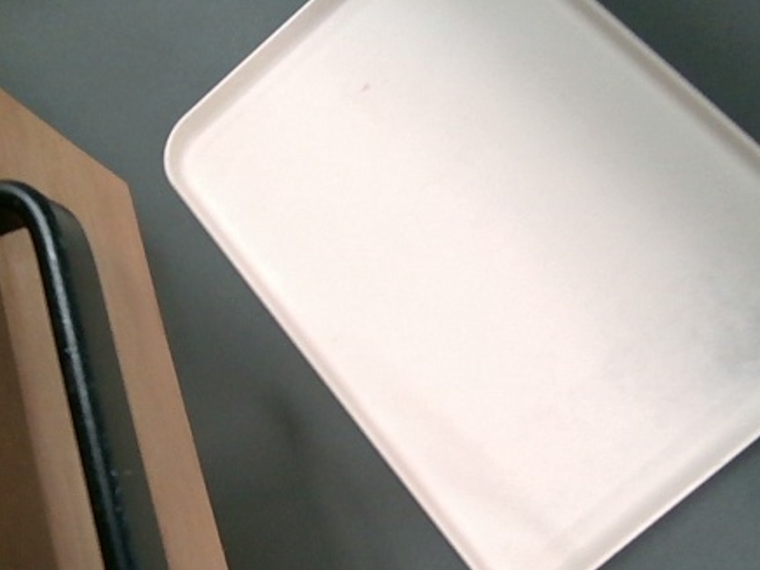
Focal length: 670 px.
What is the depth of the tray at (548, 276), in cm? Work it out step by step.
Physical size ≈ 27.2 cm
Edges: (328, 384), (690, 89)
Size in the image = √((690 − 328)² + (384 − 89)²) = 467 px
Distance = focal length × physical size ÷ size in the image = 670 × 27.2 ÷ 467 = 39.0 cm
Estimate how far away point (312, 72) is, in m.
0.439
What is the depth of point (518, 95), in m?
0.409
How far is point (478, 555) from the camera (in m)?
0.378
